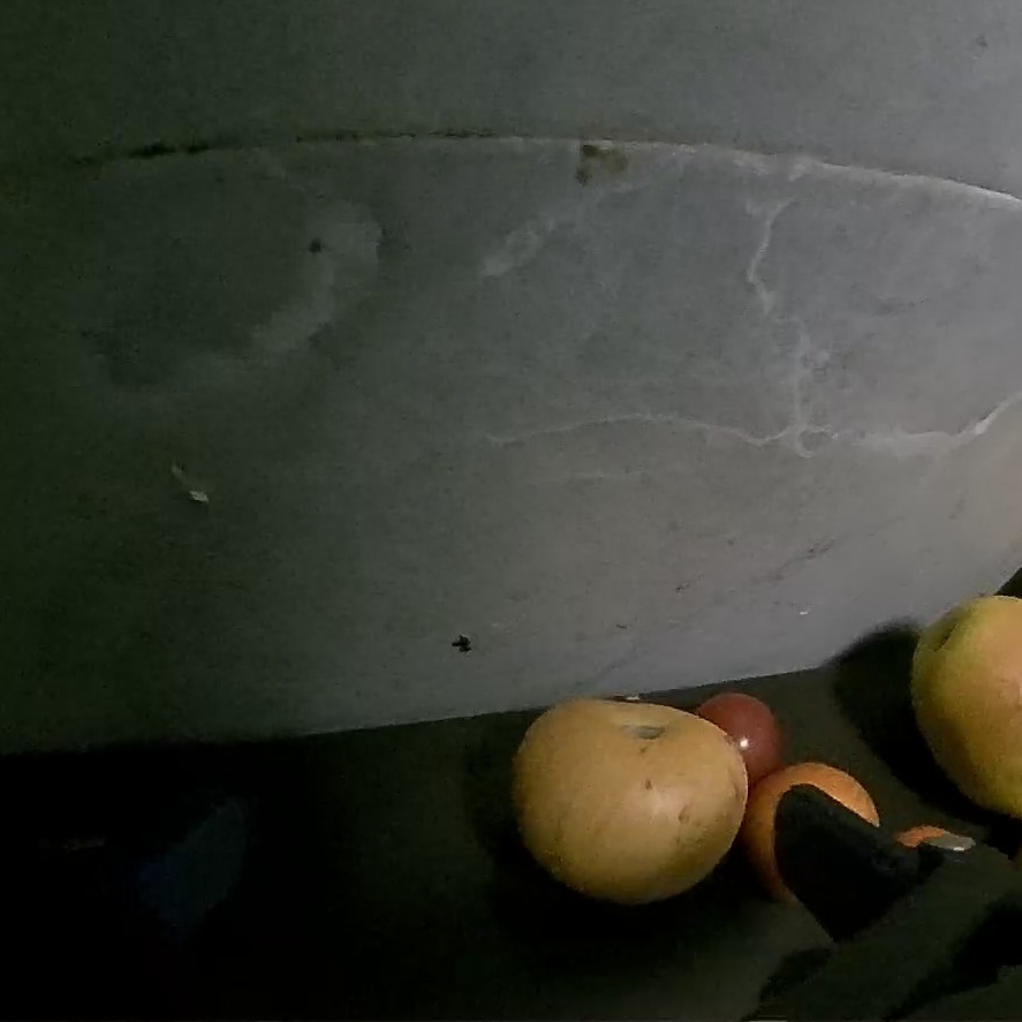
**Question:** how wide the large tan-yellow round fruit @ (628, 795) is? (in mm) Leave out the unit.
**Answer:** 48

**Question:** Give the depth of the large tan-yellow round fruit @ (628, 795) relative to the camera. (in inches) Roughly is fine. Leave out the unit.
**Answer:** 6

